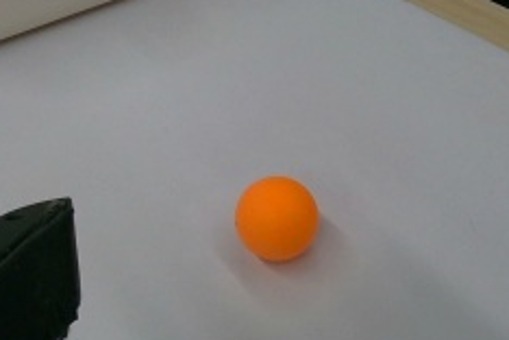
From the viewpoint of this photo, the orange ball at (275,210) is 0.210 metres away.
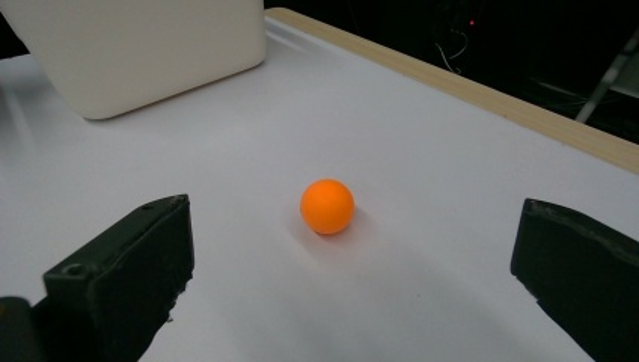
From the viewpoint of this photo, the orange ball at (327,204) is 0.225 metres away.
